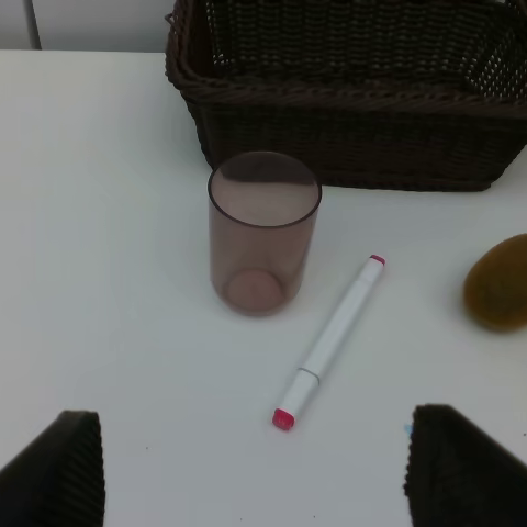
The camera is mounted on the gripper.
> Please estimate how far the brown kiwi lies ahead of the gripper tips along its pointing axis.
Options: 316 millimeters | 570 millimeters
316 millimeters
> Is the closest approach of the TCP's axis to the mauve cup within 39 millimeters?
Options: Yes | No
No
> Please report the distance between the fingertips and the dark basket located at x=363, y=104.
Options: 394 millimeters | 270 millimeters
394 millimeters
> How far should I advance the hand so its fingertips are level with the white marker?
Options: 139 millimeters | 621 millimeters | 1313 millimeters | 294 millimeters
294 millimeters
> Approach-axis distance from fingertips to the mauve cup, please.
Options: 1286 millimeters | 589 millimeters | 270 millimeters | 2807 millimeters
270 millimeters
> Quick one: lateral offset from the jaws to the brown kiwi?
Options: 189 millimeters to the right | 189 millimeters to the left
189 millimeters to the right
